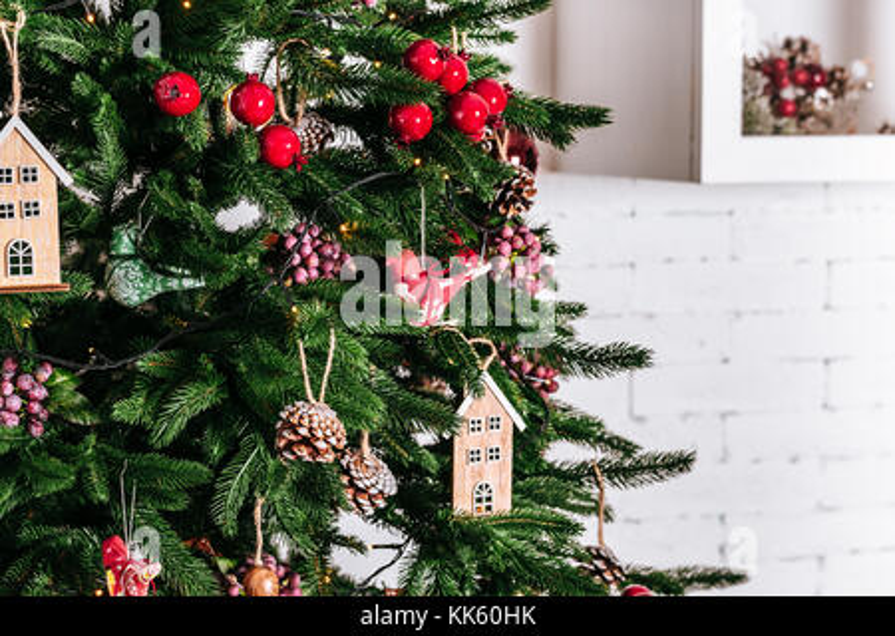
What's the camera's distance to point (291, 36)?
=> 109 cm.
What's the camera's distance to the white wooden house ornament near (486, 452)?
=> 117 cm.
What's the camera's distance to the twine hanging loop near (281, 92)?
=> 113 cm.
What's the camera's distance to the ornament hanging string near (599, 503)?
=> 127 cm.
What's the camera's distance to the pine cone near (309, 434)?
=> 106 cm.
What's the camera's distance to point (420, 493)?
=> 121 cm.
